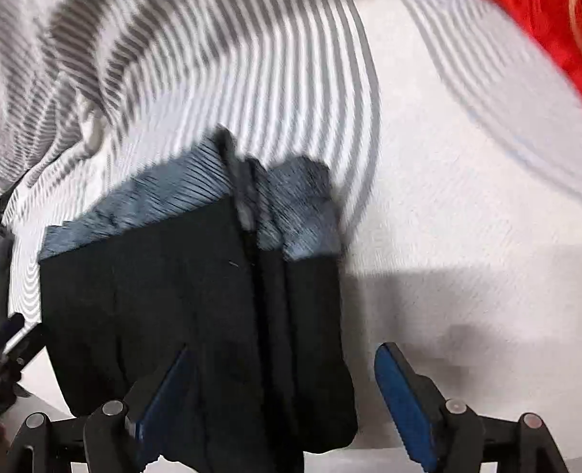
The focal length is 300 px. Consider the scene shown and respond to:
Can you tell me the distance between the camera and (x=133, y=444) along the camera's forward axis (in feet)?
0.17

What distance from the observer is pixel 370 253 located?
7.09 inches

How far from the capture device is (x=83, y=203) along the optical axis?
34.7 cm

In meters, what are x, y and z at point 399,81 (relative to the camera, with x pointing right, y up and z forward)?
(0.085, 0.124, 0.200)

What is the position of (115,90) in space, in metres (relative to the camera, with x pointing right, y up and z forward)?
(-0.227, 0.201, 0.307)

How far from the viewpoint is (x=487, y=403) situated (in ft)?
0.46

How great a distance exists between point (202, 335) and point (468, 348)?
0.518 ft

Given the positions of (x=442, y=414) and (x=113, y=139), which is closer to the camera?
(x=442, y=414)

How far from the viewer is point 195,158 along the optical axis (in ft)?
0.46

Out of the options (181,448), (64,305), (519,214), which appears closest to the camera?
(181,448)

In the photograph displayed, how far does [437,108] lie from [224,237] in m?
0.18

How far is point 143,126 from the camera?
0.30 meters

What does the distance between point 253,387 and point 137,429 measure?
0.234ft

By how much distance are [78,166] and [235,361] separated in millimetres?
433

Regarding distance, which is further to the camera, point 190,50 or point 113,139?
point 113,139

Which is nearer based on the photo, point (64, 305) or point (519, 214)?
point (519, 214)

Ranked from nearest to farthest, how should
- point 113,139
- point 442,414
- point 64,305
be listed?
point 442,414 → point 64,305 → point 113,139

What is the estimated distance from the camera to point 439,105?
0.19 m

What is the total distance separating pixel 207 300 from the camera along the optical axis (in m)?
0.14

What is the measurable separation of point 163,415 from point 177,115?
29.0cm

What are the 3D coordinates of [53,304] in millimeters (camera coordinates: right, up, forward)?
(-203, -51, 188)

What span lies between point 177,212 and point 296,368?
0.324 feet

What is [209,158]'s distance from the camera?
0.14 meters
